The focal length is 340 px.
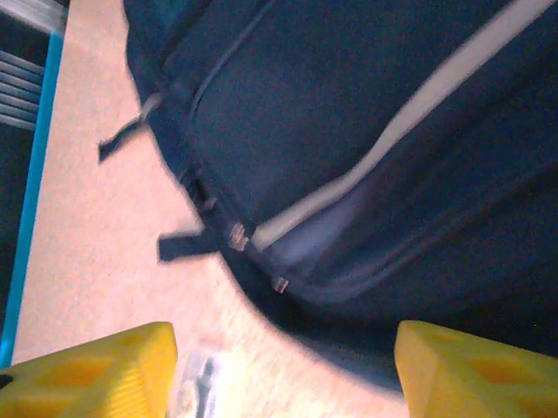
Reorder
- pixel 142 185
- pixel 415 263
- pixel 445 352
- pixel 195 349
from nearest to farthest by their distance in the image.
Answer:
pixel 445 352
pixel 415 263
pixel 195 349
pixel 142 185

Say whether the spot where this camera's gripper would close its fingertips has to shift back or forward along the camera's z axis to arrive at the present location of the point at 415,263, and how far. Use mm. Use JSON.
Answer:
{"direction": "forward", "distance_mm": 56}

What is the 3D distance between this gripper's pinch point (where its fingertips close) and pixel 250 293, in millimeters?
136

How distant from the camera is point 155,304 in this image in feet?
1.19

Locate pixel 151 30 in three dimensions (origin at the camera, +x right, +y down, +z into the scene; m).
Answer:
(-0.107, -0.152, 0.281)

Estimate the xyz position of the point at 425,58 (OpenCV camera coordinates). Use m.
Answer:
(0.063, -0.067, 0.147)

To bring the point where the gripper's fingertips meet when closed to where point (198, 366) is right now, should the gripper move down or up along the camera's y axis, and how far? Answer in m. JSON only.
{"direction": "down", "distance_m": 0.109}

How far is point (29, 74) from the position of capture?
2.041 ft

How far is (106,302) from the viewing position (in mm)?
417

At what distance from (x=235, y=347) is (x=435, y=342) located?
0.25 meters

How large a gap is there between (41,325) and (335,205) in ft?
1.81

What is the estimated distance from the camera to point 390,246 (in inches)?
5.97

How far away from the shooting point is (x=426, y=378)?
0.249ft

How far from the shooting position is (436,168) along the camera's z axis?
141 millimetres

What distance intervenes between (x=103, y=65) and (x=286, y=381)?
1.640 ft

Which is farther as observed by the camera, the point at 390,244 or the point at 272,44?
the point at 272,44

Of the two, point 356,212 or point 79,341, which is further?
point 79,341

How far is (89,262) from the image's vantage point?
45.4cm

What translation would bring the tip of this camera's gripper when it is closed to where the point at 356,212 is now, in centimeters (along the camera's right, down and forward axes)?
(3.4, -3.5, 6.6)

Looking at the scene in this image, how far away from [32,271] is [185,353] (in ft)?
1.28

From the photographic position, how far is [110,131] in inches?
18.31

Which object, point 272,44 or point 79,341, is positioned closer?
point 272,44

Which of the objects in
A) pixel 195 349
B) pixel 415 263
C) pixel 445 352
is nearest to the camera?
pixel 445 352

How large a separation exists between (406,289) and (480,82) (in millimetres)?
92

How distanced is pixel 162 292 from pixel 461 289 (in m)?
0.30

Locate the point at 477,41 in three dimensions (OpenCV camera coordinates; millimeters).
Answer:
(79, -69, 136)

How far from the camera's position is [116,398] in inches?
2.49
